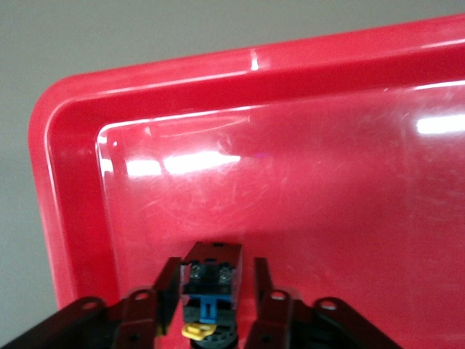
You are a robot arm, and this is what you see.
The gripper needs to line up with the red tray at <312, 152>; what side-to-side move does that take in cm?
Right 5.7 centimetres.
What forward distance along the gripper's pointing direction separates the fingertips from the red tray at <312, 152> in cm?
Approximately 1.0 centimetres.
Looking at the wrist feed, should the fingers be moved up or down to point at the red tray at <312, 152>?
Up.
